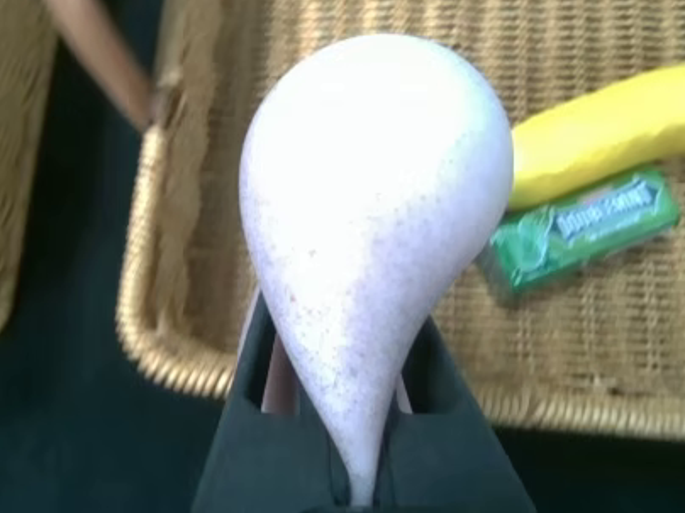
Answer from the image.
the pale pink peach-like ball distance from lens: 77 millimetres
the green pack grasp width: 28 millimetres
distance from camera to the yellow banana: 222 millimetres
